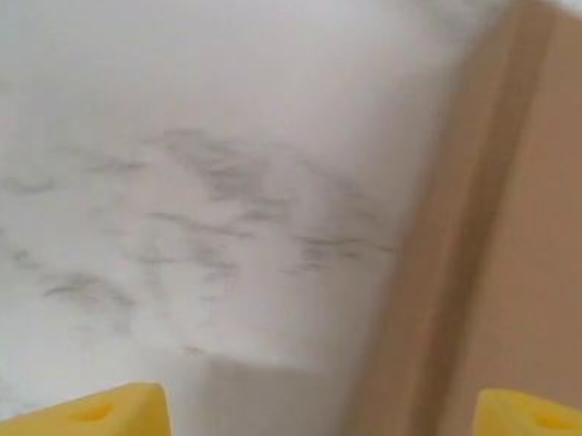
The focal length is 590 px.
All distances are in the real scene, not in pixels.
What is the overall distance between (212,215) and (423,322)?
0.076 m

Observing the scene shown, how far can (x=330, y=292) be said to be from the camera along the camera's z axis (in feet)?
0.650

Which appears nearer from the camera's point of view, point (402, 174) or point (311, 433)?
point (311, 433)

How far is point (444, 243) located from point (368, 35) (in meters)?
0.096

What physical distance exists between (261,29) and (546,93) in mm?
98

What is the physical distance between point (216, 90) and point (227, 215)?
4.2 cm

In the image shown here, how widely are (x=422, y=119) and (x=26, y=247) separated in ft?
0.470

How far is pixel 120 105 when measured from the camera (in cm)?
18.8

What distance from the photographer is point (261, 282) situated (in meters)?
0.192

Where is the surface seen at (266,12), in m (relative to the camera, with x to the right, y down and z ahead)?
(-0.009, -0.072, 0.210)

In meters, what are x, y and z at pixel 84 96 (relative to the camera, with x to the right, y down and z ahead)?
(-0.064, -0.038, 0.185)

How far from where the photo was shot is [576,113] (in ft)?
0.568

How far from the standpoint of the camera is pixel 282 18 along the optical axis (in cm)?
21.1

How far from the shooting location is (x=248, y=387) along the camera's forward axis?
18.4 cm

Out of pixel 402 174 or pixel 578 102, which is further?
pixel 402 174

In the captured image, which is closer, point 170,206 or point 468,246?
point 468,246

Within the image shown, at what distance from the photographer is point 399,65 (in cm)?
22.3

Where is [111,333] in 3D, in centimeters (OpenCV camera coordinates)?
(-5.3, 3.4, 17.5)

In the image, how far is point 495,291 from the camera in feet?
0.510

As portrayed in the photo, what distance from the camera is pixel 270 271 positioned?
19.3cm

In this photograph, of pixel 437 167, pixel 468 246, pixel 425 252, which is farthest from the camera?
pixel 437 167

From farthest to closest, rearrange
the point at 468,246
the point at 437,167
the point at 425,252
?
1. the point at 437,167
2. the point at 425,252
3. the point at 468,246
